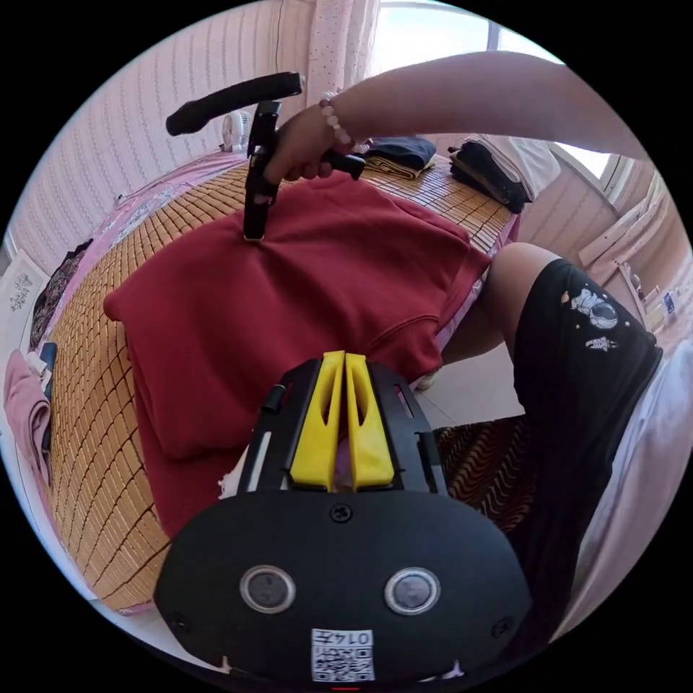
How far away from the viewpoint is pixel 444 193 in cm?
36.5

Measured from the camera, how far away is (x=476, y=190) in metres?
0.41

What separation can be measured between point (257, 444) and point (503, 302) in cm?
34.5

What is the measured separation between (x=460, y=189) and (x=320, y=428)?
656mm

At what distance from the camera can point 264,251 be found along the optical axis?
18.7 centimetres

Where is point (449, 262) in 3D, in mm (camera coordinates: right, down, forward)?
(119, -108, 210)

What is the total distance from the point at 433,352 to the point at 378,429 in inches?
4.90

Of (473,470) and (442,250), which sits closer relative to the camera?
(442,250)

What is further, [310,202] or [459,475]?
[459,475]

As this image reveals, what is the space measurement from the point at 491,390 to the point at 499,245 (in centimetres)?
60.3

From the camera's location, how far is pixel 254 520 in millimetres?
41

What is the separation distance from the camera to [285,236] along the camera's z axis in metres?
0.20

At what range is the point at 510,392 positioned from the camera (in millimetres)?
703

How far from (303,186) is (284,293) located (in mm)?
190

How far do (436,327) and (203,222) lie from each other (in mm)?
444

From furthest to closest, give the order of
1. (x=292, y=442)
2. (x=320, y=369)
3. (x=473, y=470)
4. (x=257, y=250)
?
(x=473, y=470) > (x=257, y=250) > (x=320, y=369) > (x=292, y=442)

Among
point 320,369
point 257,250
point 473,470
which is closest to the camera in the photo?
point 320,369

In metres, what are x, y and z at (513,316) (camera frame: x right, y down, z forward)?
(0.237, -0.053, 0.232)

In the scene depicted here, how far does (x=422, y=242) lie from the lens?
8.01 inches

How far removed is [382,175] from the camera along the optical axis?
1.243ft

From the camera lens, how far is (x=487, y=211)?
349 millimetres

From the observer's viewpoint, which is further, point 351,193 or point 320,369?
point 351,193

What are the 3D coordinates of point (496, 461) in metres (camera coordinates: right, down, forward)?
(0.225, 0.165, 0.234)
